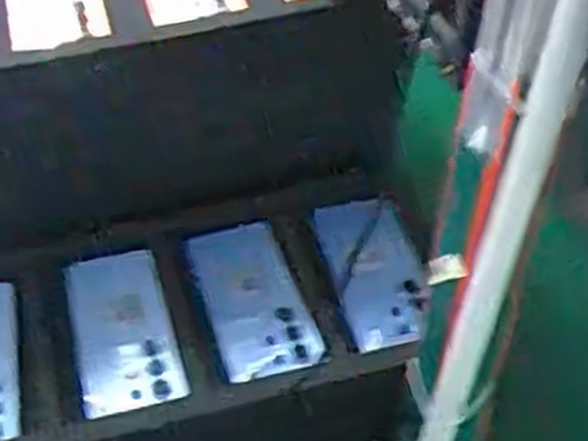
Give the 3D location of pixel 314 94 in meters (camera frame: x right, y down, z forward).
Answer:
(0.017, -0.110, 0.847)

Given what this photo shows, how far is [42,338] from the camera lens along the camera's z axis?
801mm

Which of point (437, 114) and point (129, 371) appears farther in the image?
point (437, 114)

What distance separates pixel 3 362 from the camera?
791 millimetres

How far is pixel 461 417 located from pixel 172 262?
0.951 feet

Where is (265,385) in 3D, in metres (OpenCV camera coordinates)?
(-0.023, 0.132, 0.775)

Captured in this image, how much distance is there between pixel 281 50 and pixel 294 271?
19.1cm

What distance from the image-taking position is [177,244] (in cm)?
88.2

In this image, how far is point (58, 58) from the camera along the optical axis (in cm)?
76.1

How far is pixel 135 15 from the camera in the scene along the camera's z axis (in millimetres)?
910

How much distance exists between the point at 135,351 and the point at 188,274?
9.0 cm

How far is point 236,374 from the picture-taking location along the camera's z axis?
789 mm

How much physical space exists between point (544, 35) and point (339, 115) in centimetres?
36.7

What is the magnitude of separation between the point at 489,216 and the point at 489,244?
2.2 cm

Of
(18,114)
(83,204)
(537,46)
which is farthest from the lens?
(83,204)

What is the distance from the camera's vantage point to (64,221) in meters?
0.864

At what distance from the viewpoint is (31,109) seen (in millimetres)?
766

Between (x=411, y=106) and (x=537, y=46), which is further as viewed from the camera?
(x=411, y=106)

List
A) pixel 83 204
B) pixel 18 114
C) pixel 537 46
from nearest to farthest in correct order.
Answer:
1. pixel 537 46
2. pixel 18 114
3. pixel 83 204

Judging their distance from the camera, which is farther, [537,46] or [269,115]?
[269,115]

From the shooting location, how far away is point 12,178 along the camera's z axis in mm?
814

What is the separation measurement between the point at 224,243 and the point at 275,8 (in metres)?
0.215

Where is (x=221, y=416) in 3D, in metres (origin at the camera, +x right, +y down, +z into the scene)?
(-0.057, 0.154, 0.759)
